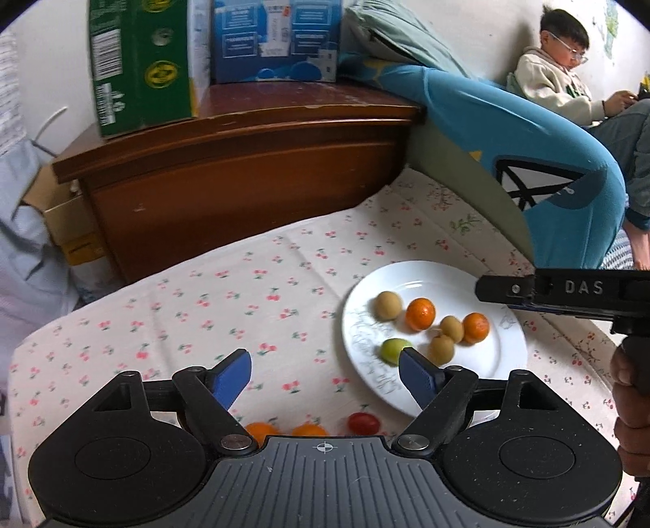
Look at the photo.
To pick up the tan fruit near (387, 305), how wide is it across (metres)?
0.029 metres
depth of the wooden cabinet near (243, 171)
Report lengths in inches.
13.7 inches
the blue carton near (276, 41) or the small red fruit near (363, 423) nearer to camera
The small red fruit
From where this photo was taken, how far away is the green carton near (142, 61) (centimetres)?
19.9 centimetres
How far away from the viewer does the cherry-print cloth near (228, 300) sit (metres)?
0.310 metres
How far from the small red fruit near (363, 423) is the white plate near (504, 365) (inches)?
6.3 inches
